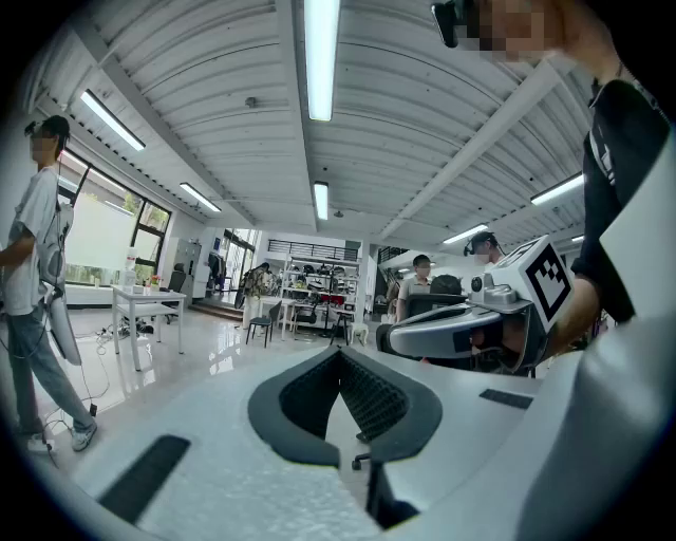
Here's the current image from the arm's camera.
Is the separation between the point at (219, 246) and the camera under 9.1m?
yes
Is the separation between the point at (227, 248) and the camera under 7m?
yes
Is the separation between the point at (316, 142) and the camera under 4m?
yes
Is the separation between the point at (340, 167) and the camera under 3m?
yes
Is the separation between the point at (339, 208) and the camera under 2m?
no
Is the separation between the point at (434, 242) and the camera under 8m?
yes
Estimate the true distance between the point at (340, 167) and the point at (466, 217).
2.85m
